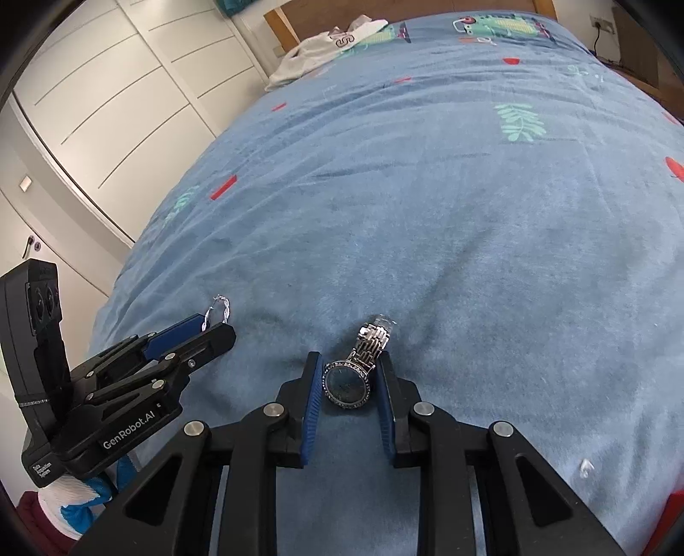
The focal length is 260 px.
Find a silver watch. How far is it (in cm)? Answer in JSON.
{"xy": [345, 379], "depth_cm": 11.0}
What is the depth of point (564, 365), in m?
0.076
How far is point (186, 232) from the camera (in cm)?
27.5
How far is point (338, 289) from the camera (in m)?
0.140
